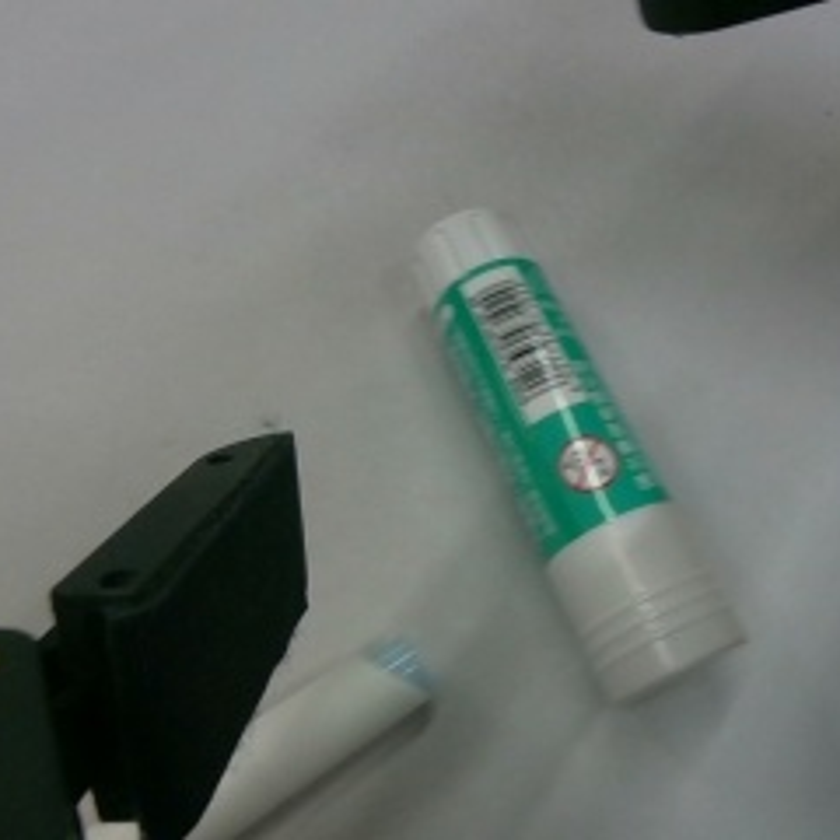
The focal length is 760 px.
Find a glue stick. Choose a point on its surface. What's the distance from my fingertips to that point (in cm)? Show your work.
Where the fingertips would meet: at (592, 471), depth: about 11.4 cm
Glue stick: at (649, 614), depth: about 11.9 cm
Ahead = object depth - fingertip depth = 11.9 - 11.4 = 0.5 cm
Right of the fingertips: about 0.9 cm
Down from the fingertips: about 2.3 cm
Total distance = sqrt(ahead^2 + right^2 + down^2) = sqrt(0.5^2 + 0.9^2 + 2.3^2) = 2.5 cm
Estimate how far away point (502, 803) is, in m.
0.124
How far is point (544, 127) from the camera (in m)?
0.208
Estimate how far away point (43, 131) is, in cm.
18.4
